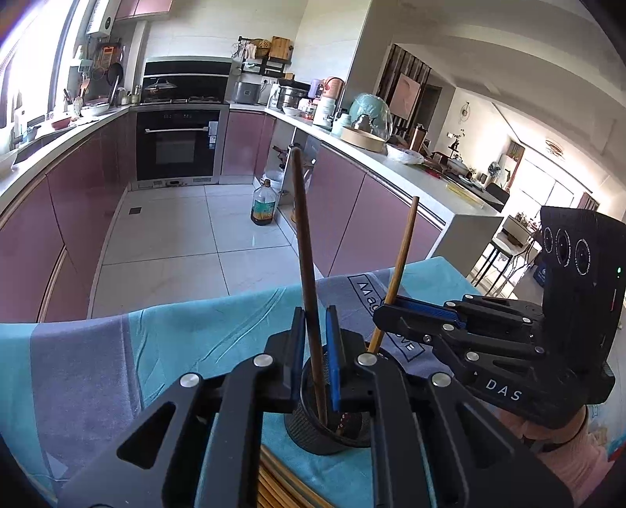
[request] depth from camera for the blue towel located at (157, 352)
1: 9.3cm
2: 20.4cm
3: 4.3cm
[reply] 2: 20.4cm
[request] depth from camera for the surface at (247, 200)
1: 541.0cm
2: 201.7cm
3: 330.3cm
[reply] 2: 201.7cm
[request] depth from camera for the oil bottle located at (264, 207)
1: 625.4cm
2: 167.3cm
3: 323.5cm
[reply] 2: 167.3cm
